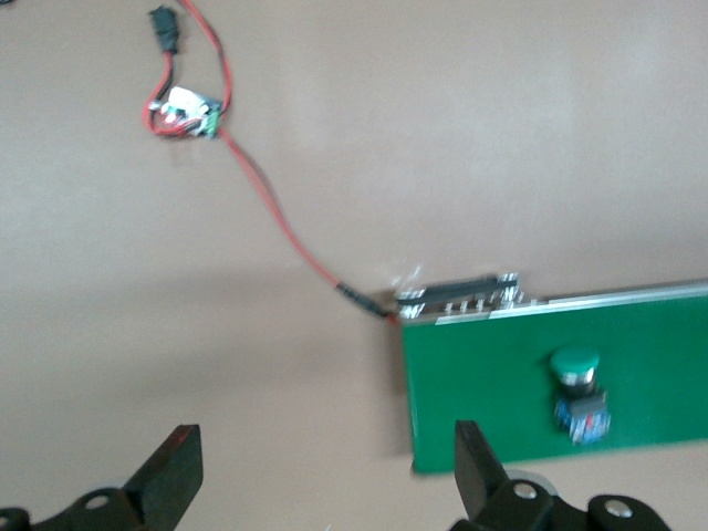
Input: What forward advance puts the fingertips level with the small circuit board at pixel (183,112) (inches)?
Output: 10
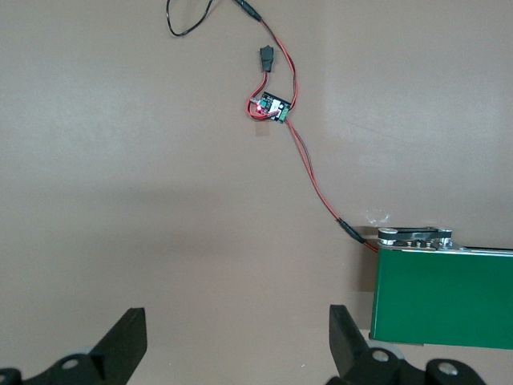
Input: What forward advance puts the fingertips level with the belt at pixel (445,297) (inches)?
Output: 12
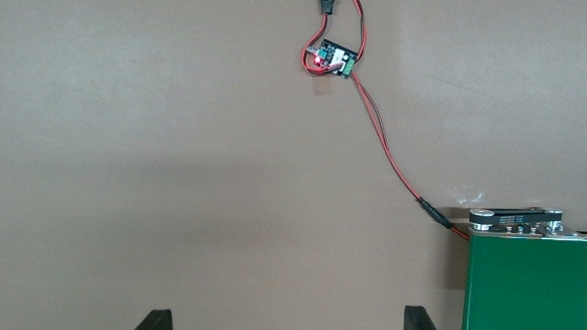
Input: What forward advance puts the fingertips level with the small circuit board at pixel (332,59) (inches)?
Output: 14
